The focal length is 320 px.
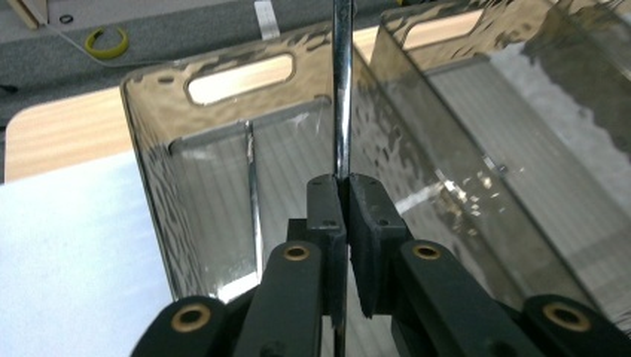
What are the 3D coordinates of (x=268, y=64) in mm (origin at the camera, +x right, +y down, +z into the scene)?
(-35, -86, 244)

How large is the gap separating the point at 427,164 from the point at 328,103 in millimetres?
137

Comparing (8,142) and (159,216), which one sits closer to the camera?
(159,216)

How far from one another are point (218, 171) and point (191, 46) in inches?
47.69

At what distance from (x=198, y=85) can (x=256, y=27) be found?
126.0 cm

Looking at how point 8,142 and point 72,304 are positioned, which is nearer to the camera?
point 72,304

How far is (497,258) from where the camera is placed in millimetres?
163

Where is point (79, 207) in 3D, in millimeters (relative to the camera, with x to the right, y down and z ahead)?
(-177, 22, 241)

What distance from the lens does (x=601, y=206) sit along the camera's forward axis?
0.877 ft

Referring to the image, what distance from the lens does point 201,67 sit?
0.222 metres

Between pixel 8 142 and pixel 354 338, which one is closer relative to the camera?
pixel 354 338

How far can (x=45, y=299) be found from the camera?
21.0 cm

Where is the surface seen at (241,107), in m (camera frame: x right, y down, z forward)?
(-0.062, -0.060, 0.273)

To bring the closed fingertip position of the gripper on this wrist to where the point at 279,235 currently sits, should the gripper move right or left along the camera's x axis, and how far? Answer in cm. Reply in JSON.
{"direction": "left", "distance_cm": 3.6}

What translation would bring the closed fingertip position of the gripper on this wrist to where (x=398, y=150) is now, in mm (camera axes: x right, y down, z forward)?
(46, -26, 104)

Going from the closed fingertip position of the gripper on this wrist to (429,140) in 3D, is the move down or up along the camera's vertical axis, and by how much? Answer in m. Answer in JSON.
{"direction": "up", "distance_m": 0.036}

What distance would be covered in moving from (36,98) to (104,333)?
1.329 meters

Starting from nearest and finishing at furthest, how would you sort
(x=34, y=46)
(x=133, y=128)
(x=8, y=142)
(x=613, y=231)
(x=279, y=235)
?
(x=133, y=128)
(x=279, y=235)
(x=613, y=231)
(x=8, y=142)
(x=34, y=46)

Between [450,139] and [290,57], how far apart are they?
0.431 feet

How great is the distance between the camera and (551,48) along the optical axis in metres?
0.280

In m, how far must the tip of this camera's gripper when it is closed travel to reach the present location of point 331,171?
0.152

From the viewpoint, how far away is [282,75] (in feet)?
0.854

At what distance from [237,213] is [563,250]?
0.824 ft

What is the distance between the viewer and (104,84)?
1.185 meters

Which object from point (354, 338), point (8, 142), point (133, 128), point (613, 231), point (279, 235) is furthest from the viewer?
point (8, 142)

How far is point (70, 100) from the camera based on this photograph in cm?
31.1

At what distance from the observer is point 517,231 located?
0.609 feet
